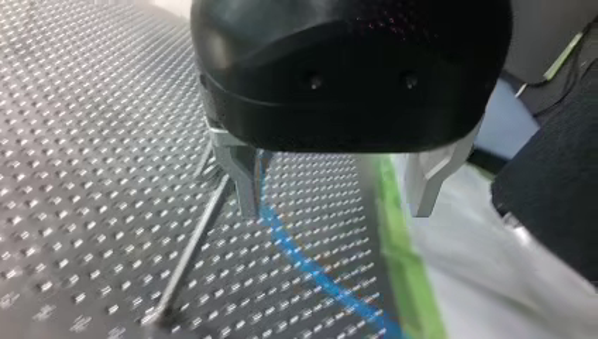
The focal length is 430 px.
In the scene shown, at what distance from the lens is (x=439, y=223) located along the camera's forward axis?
603 mm

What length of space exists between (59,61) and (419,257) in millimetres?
447

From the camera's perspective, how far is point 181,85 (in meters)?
0.55

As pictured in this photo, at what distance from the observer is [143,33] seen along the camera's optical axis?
637 millimetres

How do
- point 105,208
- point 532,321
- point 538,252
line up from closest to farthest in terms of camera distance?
point 105,208
point 532,321
point 538,252

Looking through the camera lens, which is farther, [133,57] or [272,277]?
[133,57]

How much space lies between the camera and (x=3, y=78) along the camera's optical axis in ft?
1.29

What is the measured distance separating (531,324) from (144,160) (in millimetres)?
461

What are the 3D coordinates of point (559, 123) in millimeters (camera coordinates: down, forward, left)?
(-111, 807, -479)

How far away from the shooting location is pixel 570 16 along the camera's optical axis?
1.15 m

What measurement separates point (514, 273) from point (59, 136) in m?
0.58

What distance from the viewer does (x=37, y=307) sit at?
9.41 inches

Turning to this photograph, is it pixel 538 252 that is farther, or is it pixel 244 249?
pixel 538 252

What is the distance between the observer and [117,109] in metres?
0.44

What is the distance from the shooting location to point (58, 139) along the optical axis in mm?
360

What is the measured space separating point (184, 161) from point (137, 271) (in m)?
0.15

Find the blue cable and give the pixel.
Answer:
(310, 270)

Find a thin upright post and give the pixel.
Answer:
[196, 245]

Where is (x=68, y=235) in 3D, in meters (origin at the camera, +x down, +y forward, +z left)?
(0.035, 0.287, 0.157)
